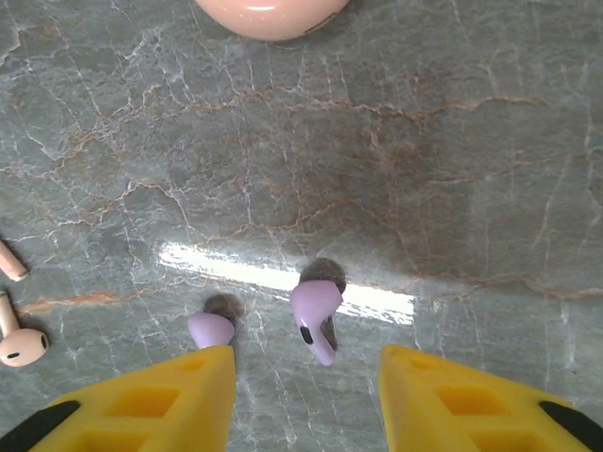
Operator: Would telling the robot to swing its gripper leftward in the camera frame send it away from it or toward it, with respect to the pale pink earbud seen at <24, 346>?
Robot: Toward it.
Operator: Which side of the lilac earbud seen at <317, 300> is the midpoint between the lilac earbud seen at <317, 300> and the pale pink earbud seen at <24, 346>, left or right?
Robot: Left.
